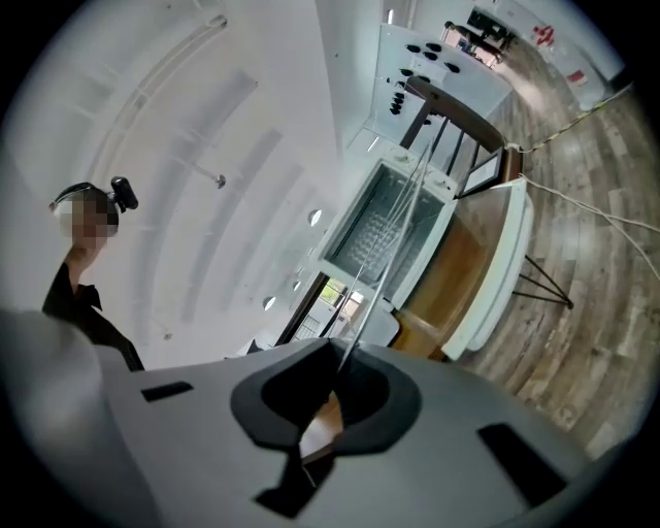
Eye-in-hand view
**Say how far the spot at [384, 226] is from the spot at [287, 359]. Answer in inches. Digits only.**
24.6

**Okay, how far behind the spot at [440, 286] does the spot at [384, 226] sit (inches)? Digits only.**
13.6

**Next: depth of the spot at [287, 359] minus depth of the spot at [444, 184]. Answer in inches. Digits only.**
-10.7

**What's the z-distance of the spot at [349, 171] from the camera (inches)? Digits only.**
140.7

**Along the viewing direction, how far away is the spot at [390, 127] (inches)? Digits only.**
122.0

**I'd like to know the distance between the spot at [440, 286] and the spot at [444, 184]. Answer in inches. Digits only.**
11.5

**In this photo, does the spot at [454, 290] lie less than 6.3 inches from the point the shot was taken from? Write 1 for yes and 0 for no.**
0

